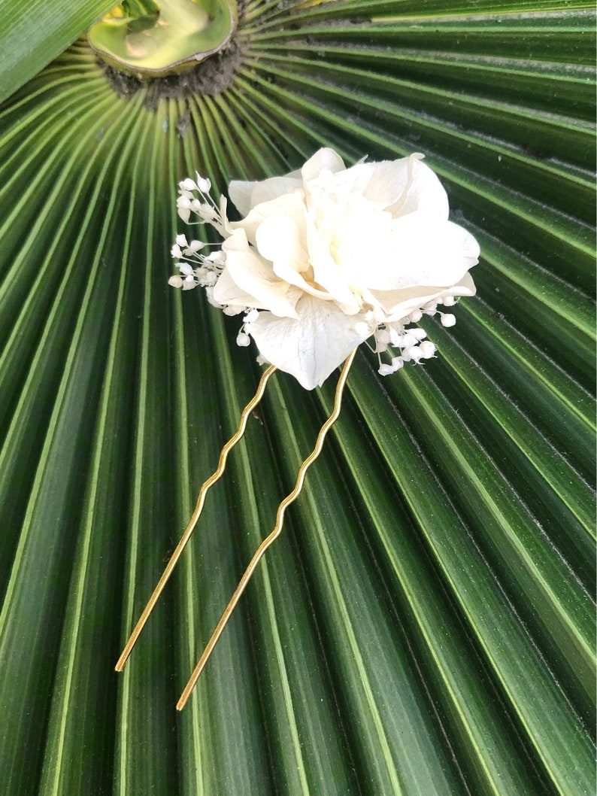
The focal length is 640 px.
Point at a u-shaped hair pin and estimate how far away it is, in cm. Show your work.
Pixel: (319, 287)
Edge pixels: (120, 669), (395, 160)
Apparent size = √((395 - 120)² + (669 - 160)²) = 579 px
Physical size ≈ 8.7 cm
Distance = focal length · physical size / apparent size = 640 · 8.7 / 579 = 9.6 cm
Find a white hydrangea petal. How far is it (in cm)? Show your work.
Pixel: (308, 340)
Edge pixels: (257, 343), (368, 333)
Apparent size = √((368 - 257)² + (343 - 333)²) = 111 px
Physical size ≈ 1.7 cm
Distance = focal length · physical size / apparent size = 640 · 1.7 / 111 = 9.8 cm
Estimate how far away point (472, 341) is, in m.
0.110
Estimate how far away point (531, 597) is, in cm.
9.9
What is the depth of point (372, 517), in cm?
10.2
